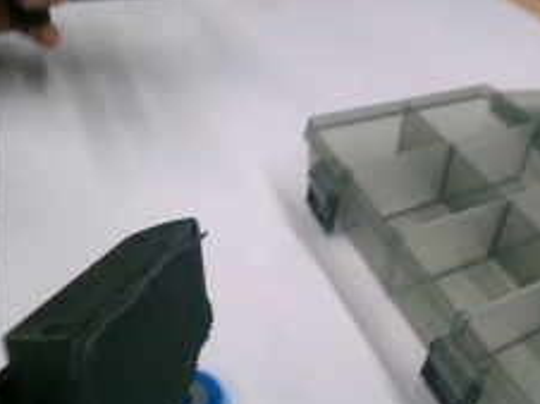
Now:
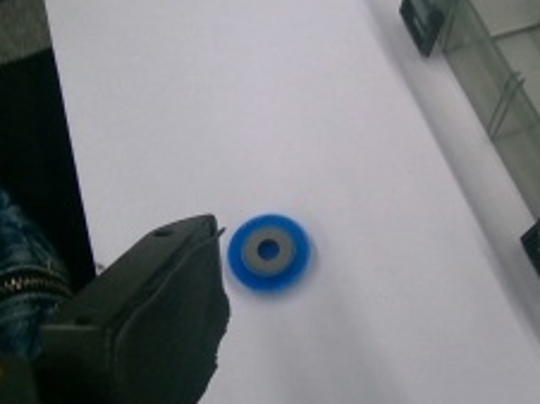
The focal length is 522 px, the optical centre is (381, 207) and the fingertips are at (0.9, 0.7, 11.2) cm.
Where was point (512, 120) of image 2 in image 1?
[400, 272]
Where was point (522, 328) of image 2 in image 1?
out of view
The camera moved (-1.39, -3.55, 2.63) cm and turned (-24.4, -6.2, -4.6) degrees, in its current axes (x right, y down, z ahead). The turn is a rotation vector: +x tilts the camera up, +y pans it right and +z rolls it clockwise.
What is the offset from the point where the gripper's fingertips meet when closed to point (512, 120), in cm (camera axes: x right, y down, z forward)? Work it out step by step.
Same point in image 1: (400, 272)
Lens distortion: small
With the camera's turn undone = (400, 272) rotated by (24.4, 6.2, 4.6) degrees = (463, 48)
Disparity in y = 48 - 120 = -72 px
Pixels from centre = 48 - 207 = -159 px
Depth = (focal length * move down - pixels from centre * move ahead) / disparity = (522 * (-3.55) - (-159) * 2.63) / (-72) = (-1853.1 - (-418.17)) / (-72) = -1434.93 / (-72) = 19.9 cm
Right of the camera = (x - centre x) * depth / focal length = (512 - 381) * 19.9 / 522 = 5.0 cm
Down from the camera = (y - centre y) * depth / focal length = (120 - 207) * 19.9 / 522 = -3.3 cm
Offset = (right, down, depth) - fingertips = (5.0, -3.3, 19.9) - (0.9, 0.7, 11.2) = (4.1, -4.0, 8.7) cm
Is that point where the fingertips would close? no
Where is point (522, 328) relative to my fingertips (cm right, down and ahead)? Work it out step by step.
Same point in image 1: out of view, so can't triangulate
Depth ~ 18.8 cm
Right of the camera = (x - centre x) * depth / focal length = (522 - 381) * 18.8 / 522 = 5.1 cm
Down from the camera = (y - centre y) * depth / focal length = (328 - 207) * 18.8 / 522 = 4.4 cm
Offset = (right, down, depth) - fingertips = (5.1, 4.4, 18.8) - (0.9, 0.7, 11.2) = (4.2, 3.7, 7.6) cm
Is that point where the fingertips would close? no
